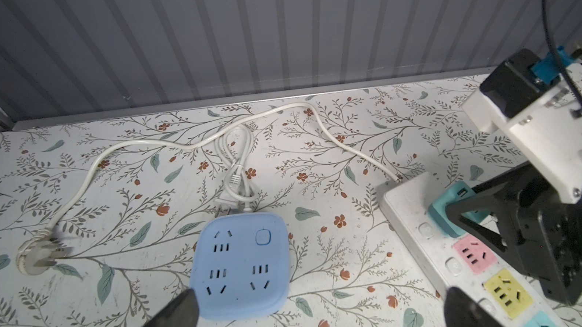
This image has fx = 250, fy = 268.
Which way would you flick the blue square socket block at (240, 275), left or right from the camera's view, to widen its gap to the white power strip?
Left.

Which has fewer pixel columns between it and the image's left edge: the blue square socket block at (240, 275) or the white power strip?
The blue square socket block.

